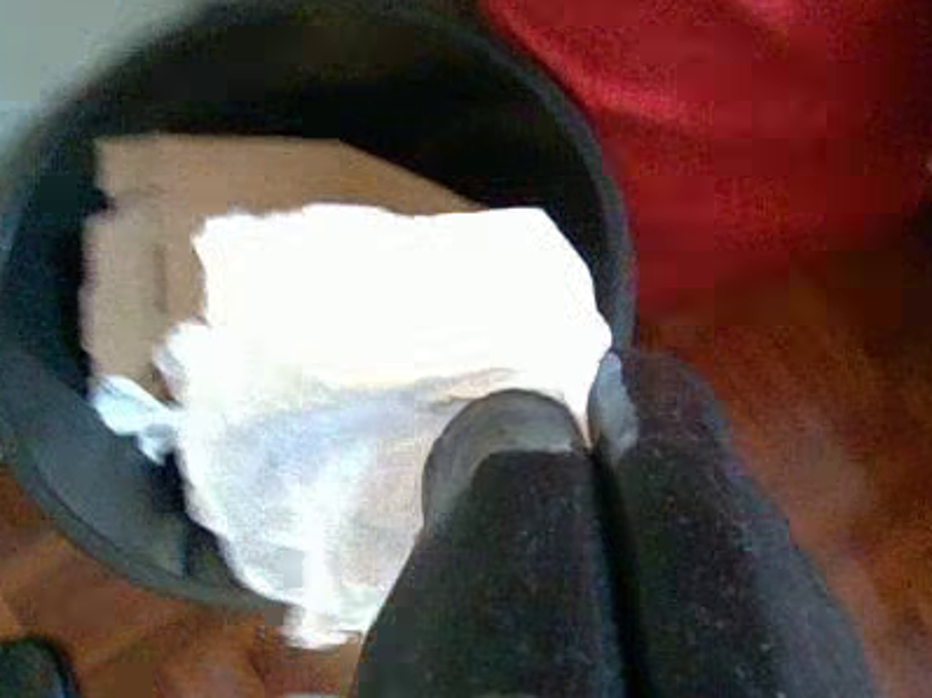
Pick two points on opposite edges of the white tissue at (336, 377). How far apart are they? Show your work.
Real size: about 5.5 cm
Edge pixels: (194, 515), (511, 209)
Apparent size = sqrt((511 - 194)^2 + (515 - 209)^2) = 441 px
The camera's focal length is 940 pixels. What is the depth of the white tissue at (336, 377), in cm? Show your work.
Distance = focal length * real size / apparent size = 940 * 5.5 / 441 = 11.7 cm
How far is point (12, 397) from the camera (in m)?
0.40
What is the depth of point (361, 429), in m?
0.11
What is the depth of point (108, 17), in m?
0.43
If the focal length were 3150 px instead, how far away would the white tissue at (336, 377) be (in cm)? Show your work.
Distance = focal length * real size / apparent size = 3150 * 5.5 / 441 = 39.3 cm
